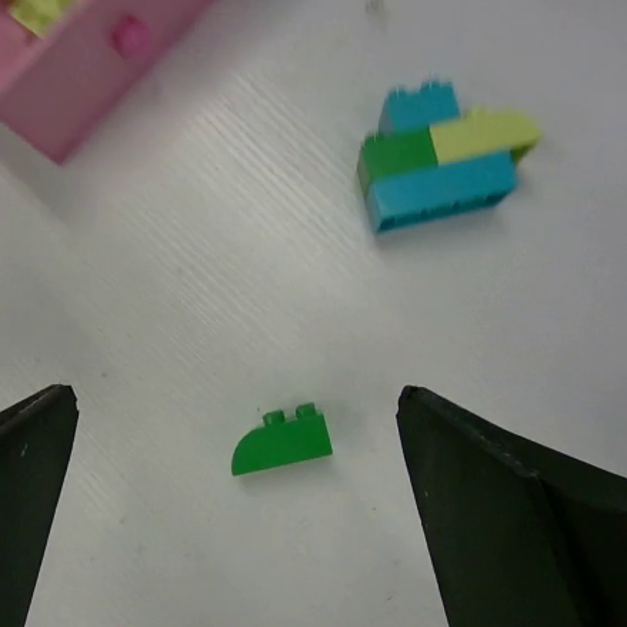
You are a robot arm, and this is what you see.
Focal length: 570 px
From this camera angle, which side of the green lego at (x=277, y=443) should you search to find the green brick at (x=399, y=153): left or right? right
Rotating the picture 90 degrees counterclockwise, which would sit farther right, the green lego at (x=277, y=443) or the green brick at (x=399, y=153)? the green lego
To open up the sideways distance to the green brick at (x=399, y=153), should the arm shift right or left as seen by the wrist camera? left
